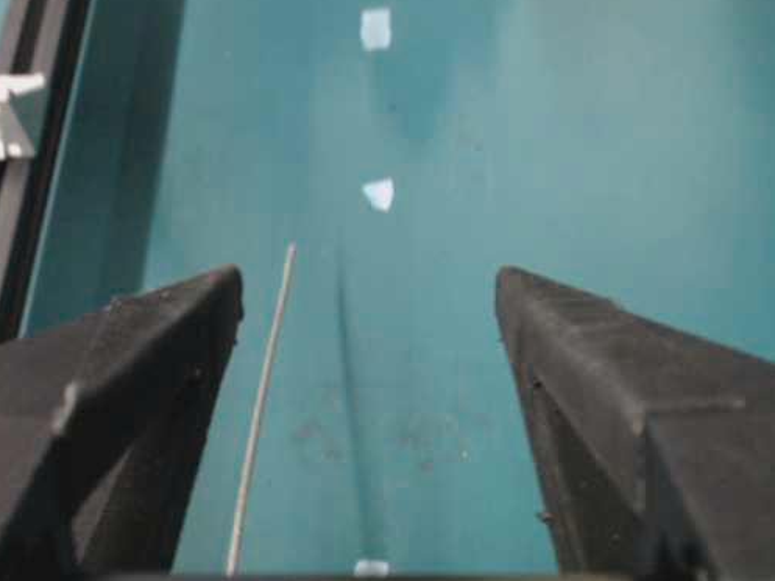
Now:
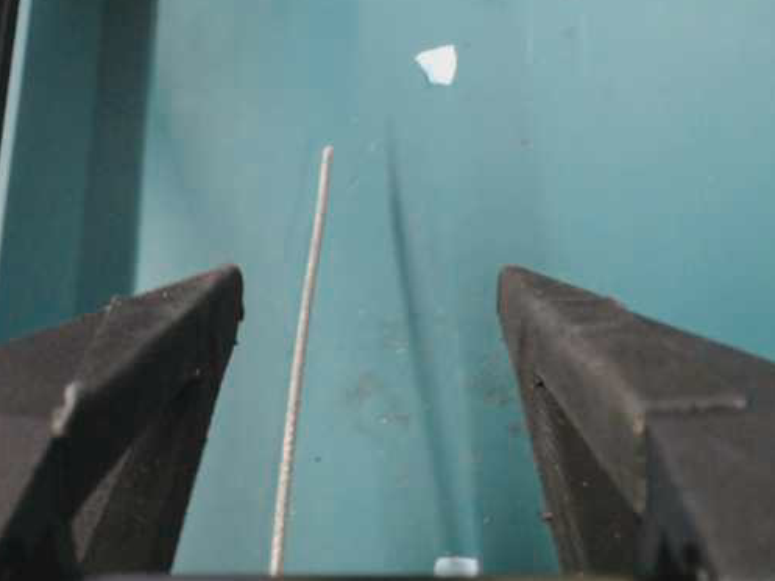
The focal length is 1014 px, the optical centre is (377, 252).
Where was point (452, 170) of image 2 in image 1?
[385, 272]
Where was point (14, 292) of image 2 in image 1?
hidden
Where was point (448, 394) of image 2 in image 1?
[373, 438]
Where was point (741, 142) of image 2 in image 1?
[603, 262]
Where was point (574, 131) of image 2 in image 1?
[478, 248]
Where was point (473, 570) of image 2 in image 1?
[384, 571]
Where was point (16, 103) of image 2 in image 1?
[51, 207]
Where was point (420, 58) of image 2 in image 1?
[365, 189]
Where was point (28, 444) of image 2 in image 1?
on the gripper
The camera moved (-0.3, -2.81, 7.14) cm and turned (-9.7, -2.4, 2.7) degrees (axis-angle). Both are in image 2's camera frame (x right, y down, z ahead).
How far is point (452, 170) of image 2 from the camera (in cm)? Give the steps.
Match in image 1: (385, 272)
Lens distortion: small
With the camera's turn undone = (385, 272) rotated by (9.7, 2.4, -2.7) degrees = (425, 98)
Shift in y = 98 - 170 = -72 px
Pixels from centre = 98 - 252 = -154 px
Depth = (focal length * move down - pixels from centre * move ahead) / shift = (1014 * (-2.81) - (-154) * 7.14) / (-72) = (-2849.34 - (-1099.56)) / (-72) = -1749.78 / (-72) = 24.3 cm
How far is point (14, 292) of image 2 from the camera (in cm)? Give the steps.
Match in image 1: hidden, so can't triangulate
Estimated depth ≈ 23.6 cm
